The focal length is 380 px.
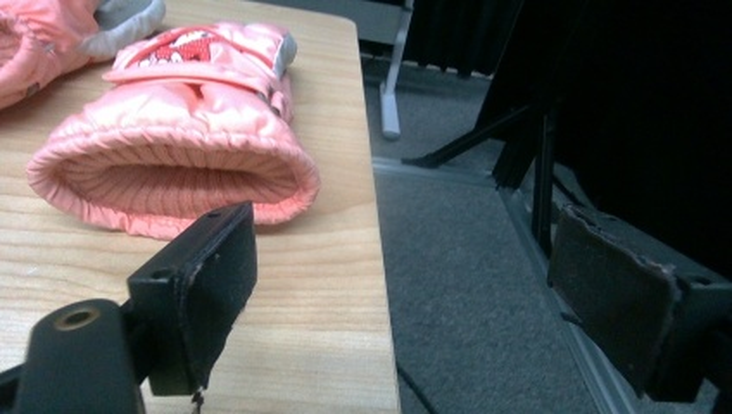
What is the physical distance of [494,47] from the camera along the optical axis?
6.641 ft

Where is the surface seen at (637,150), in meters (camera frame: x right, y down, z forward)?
(0.755, -0.158, 1.026)

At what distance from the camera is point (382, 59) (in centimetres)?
204.0

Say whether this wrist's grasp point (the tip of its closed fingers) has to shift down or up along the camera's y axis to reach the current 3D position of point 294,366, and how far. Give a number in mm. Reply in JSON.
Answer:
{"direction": "down", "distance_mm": 45}

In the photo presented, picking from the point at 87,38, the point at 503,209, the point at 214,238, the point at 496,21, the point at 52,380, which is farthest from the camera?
the point at 496,21

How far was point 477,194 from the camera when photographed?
1281 mm

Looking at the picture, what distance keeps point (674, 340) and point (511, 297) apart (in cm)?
97.6

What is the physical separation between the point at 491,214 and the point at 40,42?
1176 mm

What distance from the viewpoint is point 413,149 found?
1.41 meters

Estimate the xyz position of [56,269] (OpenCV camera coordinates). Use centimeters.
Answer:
(-11.3, 2.3, 13.6)

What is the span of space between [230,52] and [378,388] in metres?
0.16

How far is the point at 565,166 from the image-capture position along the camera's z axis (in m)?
1.34

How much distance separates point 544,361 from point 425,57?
5.545 ft

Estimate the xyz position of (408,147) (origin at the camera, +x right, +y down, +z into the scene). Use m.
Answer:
(0.165, -0.228, 1.412)

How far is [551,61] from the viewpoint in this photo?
42.18 inches

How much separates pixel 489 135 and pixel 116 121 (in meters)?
1.21

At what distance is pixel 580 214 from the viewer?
0.288ft

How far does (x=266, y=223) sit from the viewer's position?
0.16 metres

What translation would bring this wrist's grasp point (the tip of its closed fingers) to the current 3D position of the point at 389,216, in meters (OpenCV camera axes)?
(0.064, 0.017, 0.995)

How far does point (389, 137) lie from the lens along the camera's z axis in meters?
1.43

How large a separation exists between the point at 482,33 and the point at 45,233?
85.64 inches

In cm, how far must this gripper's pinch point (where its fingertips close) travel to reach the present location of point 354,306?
4.8

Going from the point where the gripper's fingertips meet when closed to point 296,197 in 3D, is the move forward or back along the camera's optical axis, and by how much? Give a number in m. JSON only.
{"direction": "forward", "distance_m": 0.044}

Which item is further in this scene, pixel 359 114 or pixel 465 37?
pixel 465 37

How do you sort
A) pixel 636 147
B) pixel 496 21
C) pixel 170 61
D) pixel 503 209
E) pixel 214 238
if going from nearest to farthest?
1. pixel 214 238
2. pixel 170 61
3. pixel 636 147
4. pixel 503 209
5. pixel 496 21

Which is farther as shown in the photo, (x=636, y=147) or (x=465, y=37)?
(x=465, y=37)

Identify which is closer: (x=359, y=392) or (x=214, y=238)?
(x=214, y=238)
